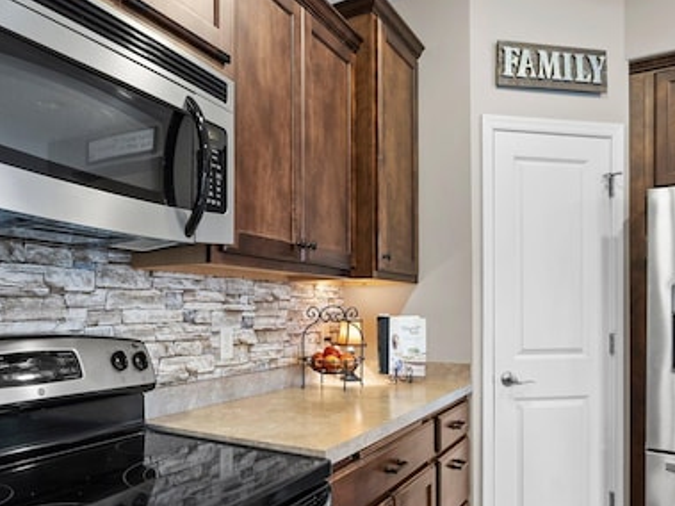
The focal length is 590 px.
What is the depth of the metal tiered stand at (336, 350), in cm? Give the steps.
Edges: (332, 303), (332, 383)
Physical size ≈ 35.6 cm
Apparent size = 383 - 303 = 80 px
Depth = focal length · physical size / apparent size = 590 · 35.6 / 80 = 262.6 cm
